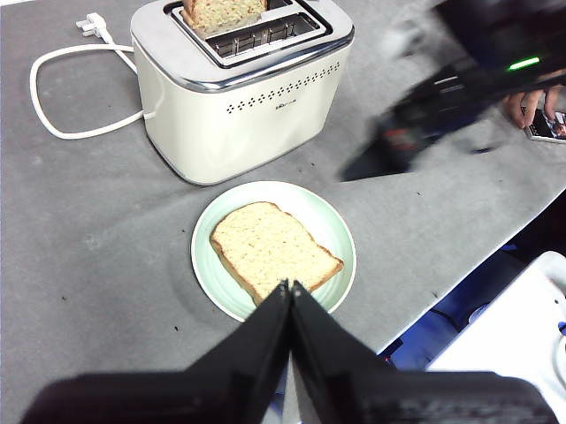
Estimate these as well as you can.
Q: Tell me the distance from the viewpoint to the toaster at (225, 132). Say it as you would aloud.
A: forty-five centimetres
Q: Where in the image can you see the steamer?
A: not in view
